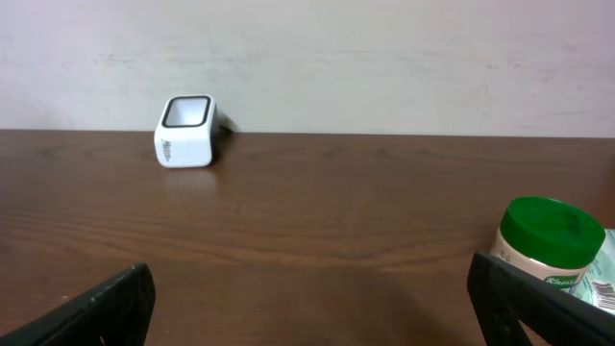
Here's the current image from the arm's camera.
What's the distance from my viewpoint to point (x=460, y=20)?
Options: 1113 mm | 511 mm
511 mm

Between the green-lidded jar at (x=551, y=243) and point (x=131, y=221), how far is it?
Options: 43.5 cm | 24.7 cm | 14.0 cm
43.5 cm

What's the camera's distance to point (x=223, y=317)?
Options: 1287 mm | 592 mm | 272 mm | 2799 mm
272 mm

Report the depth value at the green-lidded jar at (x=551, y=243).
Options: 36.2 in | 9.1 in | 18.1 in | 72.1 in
9.1 in

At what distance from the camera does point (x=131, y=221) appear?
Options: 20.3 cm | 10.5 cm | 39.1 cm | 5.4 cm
39.1 cm

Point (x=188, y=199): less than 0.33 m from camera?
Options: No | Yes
No

